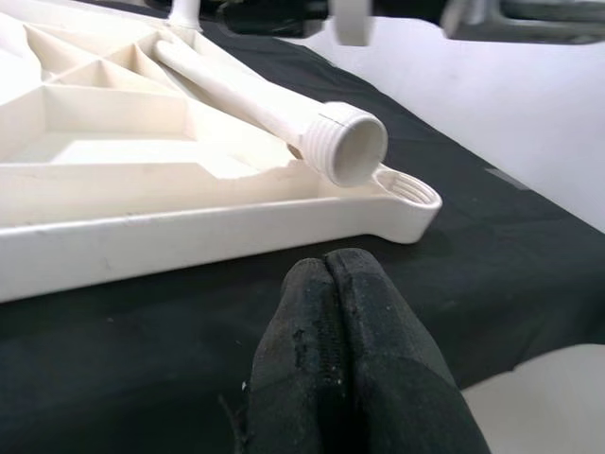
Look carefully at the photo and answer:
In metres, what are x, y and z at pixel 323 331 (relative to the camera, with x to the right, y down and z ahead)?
(0.003, 0.018, 0.065)

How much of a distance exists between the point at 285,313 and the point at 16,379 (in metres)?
0.14

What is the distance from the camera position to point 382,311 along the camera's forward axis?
6.8cm

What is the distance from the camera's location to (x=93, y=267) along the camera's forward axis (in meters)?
0.17

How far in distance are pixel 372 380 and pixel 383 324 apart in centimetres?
1.0

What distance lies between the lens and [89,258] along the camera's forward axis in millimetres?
169

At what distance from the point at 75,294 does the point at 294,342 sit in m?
0.15

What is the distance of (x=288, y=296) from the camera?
0.08 metres

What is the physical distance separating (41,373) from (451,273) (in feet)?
0.82

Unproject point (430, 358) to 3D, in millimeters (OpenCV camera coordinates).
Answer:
(20, 21, 62)

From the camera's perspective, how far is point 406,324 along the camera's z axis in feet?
0.22

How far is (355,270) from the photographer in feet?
0.26

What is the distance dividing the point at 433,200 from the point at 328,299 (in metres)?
0.23

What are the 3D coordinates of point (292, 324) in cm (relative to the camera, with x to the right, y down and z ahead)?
(-0.2, 1.7, 6.7)

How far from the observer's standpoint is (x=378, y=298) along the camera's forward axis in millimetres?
71

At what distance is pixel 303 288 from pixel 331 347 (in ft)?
0.05

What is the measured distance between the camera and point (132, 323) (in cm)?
17.7

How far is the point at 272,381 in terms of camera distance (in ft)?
0.20
